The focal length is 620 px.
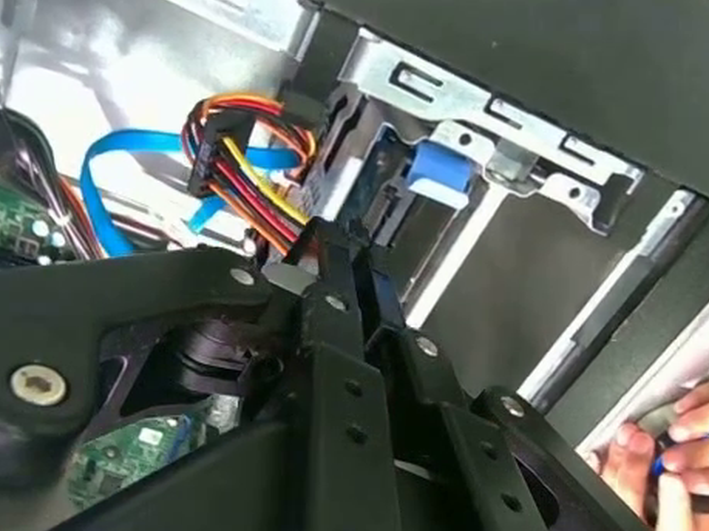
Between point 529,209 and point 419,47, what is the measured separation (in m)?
0.145

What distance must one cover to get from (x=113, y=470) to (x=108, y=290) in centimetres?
35.4

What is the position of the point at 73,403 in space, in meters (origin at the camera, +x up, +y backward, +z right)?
(-0.015, -0.065, -0.031)

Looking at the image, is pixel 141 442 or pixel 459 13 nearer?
pixel 459 13

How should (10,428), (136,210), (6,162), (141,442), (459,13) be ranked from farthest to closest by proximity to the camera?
(141,442) > (136,210) > (6,162) > (459,13) > (10,428)

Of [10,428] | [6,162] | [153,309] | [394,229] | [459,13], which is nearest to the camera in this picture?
[10,428]

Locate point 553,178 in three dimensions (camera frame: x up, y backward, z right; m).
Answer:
(0.023, -0.171, 0.053)

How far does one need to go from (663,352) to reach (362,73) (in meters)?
0.119

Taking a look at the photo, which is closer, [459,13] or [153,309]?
[153,309]

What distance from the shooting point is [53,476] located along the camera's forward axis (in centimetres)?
6.5

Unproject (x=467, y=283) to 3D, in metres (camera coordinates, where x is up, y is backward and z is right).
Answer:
(-0.009, -0.298, 0.053)

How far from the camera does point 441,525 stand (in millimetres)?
82

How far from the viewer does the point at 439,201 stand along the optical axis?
0.176m

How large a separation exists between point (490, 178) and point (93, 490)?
14.00 inches

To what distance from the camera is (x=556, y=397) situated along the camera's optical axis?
7.46 inches

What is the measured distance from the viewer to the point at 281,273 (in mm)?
128

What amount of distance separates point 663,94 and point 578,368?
3.13 inches

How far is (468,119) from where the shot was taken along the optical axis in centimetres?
15.0

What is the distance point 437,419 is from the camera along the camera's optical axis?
0.100m

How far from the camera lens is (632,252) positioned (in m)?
0.175

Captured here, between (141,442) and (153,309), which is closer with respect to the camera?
(153,309)

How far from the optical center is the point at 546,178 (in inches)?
6.73

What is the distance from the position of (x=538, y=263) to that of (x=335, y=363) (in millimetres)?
166
